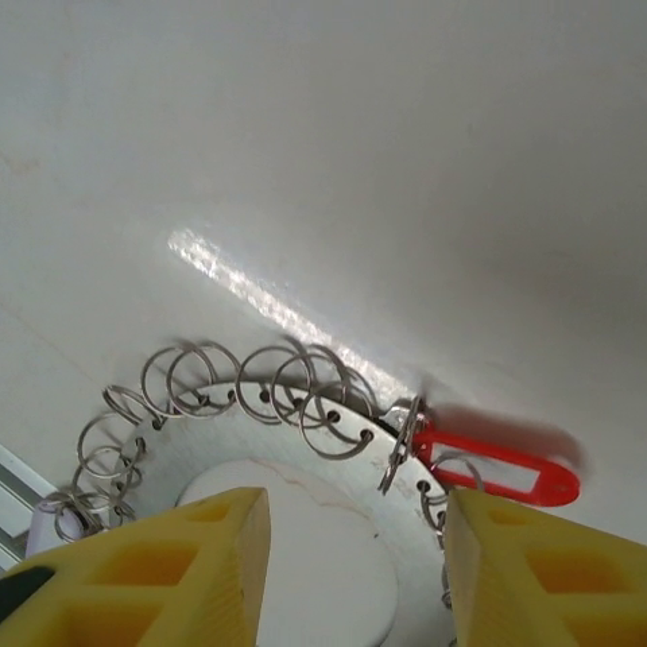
Seen from the wrist camera, the keys at <564, 488> is offset from the fingertips by fifty-eight millimetres right.
Looking down the gripper's axis, the fingertips are behind the keys at <564, 488> by forty-three millimetres.
